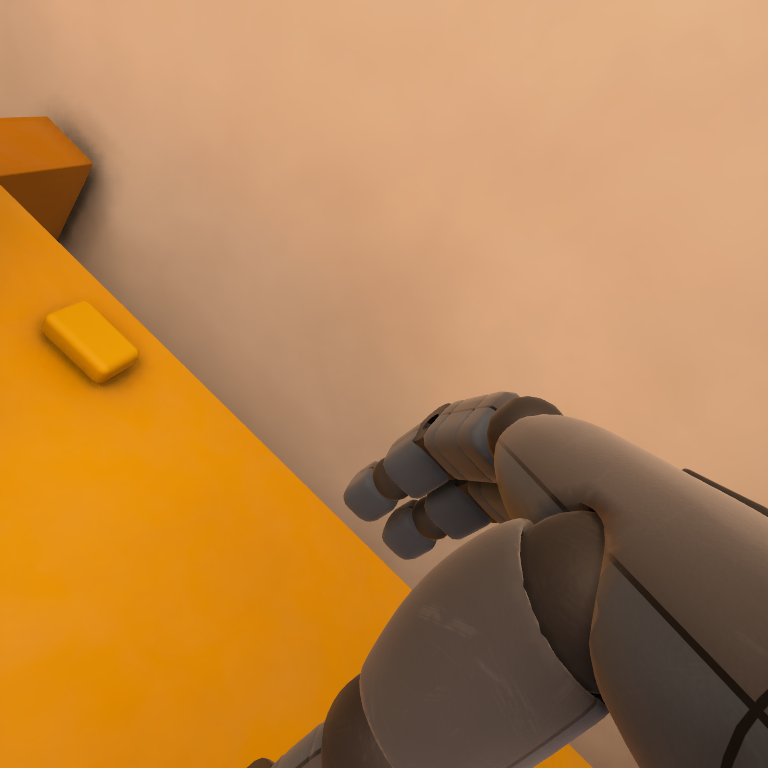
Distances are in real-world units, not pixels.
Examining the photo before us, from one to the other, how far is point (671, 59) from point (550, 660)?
49.4 centimetres

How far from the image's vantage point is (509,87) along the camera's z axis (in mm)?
452

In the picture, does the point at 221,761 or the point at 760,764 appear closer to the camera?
the point at 760,764

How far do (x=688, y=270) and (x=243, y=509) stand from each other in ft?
1.446

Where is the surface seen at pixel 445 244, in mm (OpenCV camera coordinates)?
(62, -142, 532)

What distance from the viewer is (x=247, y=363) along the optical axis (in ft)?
2.249

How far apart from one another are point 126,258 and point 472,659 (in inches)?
28.36

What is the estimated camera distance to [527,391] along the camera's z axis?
0.577 metres

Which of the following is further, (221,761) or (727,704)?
(221,761)

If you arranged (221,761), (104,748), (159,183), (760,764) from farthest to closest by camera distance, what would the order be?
(159,183)
(221,761)
(104,748)
(760,764)

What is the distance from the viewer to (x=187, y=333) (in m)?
0.695

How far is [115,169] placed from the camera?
0.615 m

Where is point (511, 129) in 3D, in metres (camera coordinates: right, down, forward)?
(0.113, -0.227, 0.466)

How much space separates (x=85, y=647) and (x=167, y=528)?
0.088 meters

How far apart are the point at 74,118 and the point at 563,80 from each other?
53.4cm

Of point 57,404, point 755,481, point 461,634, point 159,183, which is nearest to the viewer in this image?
point 461,634

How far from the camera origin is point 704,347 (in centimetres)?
49.8

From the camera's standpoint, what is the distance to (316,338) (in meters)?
0.633

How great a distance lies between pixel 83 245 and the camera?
683 millimetres

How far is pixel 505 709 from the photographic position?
0.065 metres

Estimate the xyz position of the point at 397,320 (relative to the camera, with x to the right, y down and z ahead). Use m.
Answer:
(0.015, -0.071, 0.588)

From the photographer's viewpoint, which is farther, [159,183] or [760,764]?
[159,183]

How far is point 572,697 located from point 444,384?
0.546 meters
